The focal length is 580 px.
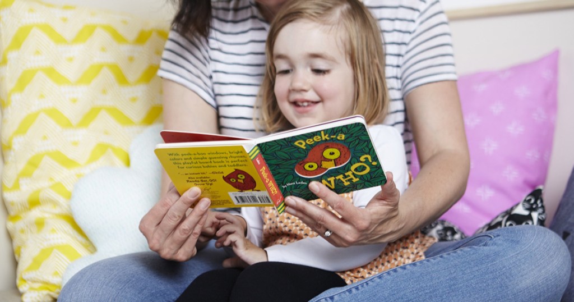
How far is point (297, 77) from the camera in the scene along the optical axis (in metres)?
1.27

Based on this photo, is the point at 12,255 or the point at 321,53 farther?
the point at 12,255

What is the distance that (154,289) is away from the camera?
113 centimetres

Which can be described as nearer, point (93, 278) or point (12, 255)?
point (93, 278)

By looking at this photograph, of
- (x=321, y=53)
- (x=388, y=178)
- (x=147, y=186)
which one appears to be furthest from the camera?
(x=147, y=186)

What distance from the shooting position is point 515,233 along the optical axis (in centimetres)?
108

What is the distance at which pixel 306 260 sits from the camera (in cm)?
114

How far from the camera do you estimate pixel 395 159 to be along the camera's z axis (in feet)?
3.90

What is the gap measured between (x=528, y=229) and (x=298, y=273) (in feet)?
1.46

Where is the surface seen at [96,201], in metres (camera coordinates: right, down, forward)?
(-0.48, 0.13, 1.45)

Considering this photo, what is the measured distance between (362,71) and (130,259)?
25.8 inches

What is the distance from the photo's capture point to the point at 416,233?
4.17 feet

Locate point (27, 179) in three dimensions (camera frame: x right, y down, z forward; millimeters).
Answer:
(-683, 76, 1514)

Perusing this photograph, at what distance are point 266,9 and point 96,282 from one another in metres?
0.81

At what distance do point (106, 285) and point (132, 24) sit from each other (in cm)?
88

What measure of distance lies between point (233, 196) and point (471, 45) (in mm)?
1267

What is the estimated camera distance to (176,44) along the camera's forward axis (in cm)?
150

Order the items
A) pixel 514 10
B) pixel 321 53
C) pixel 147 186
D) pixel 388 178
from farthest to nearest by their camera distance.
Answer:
pixel 514 10, pixel 147 186, pixel 321 53, pixel 388 178

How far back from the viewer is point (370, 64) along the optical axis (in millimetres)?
1342

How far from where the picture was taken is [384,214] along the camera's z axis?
3.25 ft

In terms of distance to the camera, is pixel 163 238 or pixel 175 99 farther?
pixel 175 99

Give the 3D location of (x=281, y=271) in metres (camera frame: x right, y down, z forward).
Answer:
(-0.01, 0.22, 1.07)

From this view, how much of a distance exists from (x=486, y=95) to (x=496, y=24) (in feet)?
0.99
